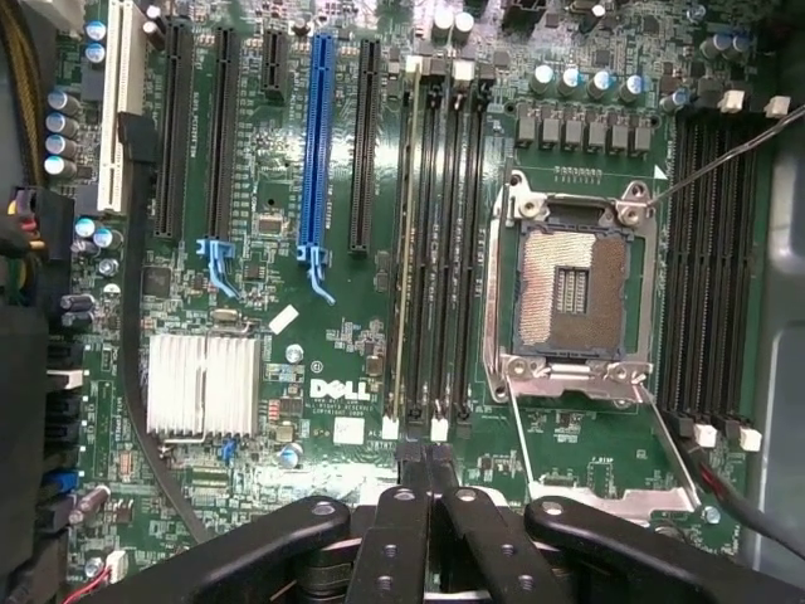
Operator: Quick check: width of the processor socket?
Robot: Probably around 4.8 centimeters.
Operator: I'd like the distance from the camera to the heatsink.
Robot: About 20.9 centimeters.
